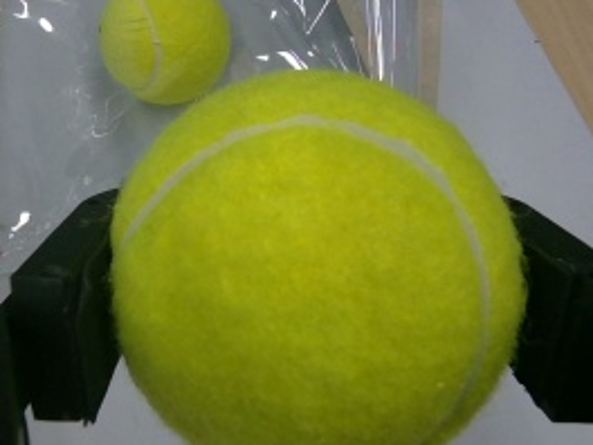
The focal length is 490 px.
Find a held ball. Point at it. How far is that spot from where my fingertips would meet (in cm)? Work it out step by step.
Where the fingertips would meet: pixel (296, 218), depth ≈ 11.2 cm
Held ball: pixel (317, 268), depth ≈ 6.3 cm
Forward = object depth − fingertip depth = 6.3 − 11.2 = -4.9 cm
Right of the fingertips ≈ -0.1 cm
Down from the fingertips ≈ 0.3 cm
Total distance = √(forward² + right² + down²) = √((-4.9)² + (-0.1)² + 0.3²) = 4.9 cm
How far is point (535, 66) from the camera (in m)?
0.310
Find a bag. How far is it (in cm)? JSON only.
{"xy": [7, 91], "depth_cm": 27.6}
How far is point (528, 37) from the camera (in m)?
0.318
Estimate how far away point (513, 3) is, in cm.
32.7
